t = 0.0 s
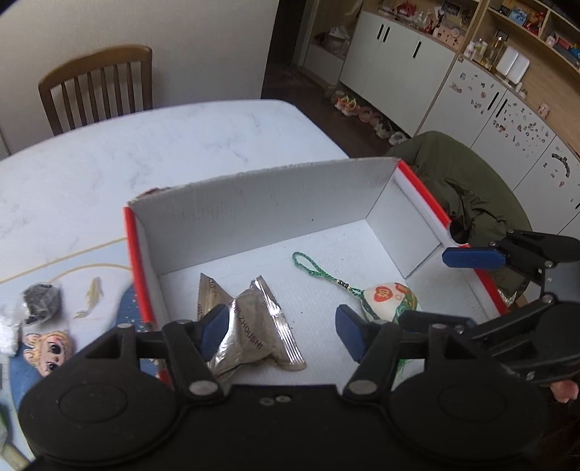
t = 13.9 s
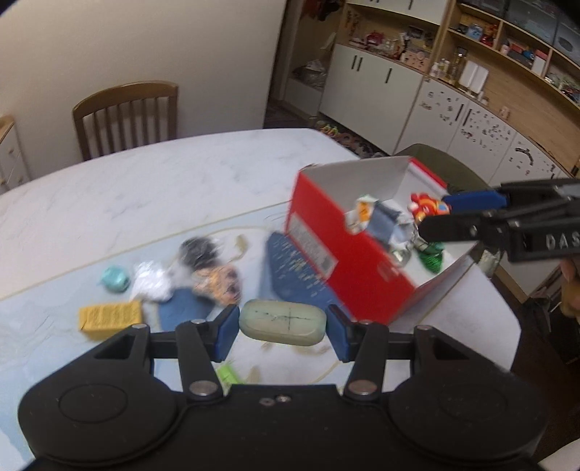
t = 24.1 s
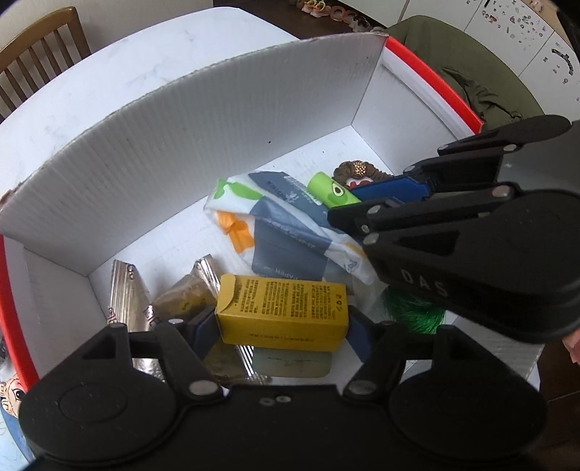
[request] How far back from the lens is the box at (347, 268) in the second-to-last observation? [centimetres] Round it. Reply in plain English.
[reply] 31 cm, roughly.
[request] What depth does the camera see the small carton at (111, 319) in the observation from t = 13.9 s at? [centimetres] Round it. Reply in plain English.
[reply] It's roughly 23 cm from the lens.
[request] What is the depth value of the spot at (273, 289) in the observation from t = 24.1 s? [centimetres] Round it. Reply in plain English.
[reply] That's 15 cm.
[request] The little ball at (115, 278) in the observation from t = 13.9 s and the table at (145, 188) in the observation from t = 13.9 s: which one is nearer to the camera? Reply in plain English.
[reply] The little ball.
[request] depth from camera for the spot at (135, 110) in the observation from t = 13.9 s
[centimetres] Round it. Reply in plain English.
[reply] Its depth is about 89 cm.
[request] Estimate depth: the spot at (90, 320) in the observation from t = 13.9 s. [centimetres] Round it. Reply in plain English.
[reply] Approximately 23 cm.
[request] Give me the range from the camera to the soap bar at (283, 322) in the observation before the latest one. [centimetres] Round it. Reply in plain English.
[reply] The camera is 15 cm from the soap bar at (283, 322) in the observation before the latest one.
